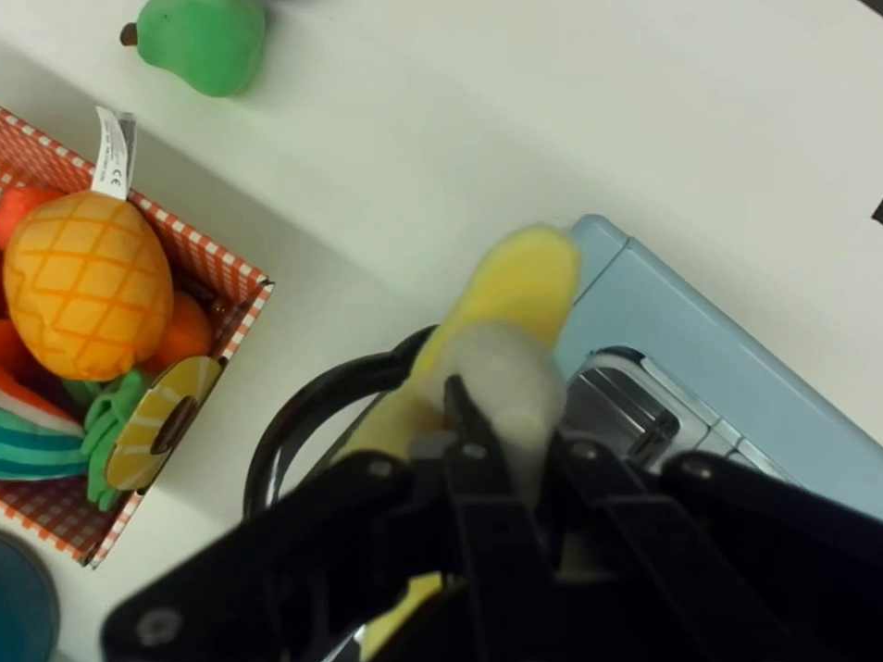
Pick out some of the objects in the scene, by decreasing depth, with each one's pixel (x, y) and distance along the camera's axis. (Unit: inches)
green plush pear: [215, 46]; 15.9 in
plush orange: [189, 333]; 15.7 in
plush pineapple: [88, 286]; 12.8 in

